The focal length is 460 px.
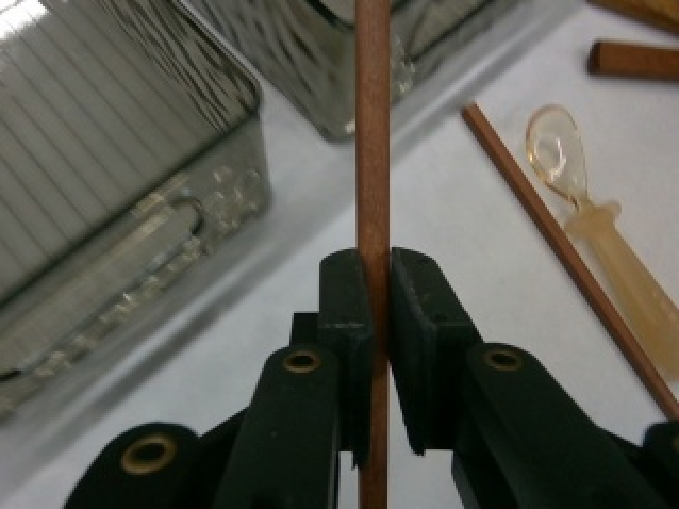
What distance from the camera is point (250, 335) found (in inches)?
7.58

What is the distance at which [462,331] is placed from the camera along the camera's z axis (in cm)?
7.2

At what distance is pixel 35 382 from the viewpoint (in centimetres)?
16.5

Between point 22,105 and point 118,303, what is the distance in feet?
0.39

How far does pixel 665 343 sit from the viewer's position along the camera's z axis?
19.1 centimetres

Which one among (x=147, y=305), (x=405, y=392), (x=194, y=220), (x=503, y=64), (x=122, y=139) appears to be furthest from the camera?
(x=503, y=64)

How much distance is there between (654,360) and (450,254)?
96mm

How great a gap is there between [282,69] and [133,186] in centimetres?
8.4

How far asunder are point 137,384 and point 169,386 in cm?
1.3

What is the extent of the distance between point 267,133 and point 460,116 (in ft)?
0.31

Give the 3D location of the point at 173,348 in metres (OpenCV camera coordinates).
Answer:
(-0.068, 0.038, 0.189)

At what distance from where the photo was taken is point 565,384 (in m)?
0.20

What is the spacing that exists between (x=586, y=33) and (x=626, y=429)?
7.80 inches

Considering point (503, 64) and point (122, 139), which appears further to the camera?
point (503, 64)

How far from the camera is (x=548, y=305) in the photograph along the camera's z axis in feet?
0.67

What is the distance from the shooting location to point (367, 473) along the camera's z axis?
3.69 inches

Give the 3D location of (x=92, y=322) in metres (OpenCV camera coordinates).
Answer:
(-0.087, 0.024, 0.161)

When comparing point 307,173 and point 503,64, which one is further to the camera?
point 503,64

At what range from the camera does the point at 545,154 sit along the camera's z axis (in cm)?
22.4

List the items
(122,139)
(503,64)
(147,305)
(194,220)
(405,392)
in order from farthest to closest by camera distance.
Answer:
(503,64) → (122,139) → (147,305) → (194,220) → (405,392)

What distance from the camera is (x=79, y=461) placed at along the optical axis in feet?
0.57

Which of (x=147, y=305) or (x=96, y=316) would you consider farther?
(x=147, y=305)

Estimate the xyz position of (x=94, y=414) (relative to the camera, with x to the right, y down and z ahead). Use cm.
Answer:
(-9.6, 6.3, 18.0)
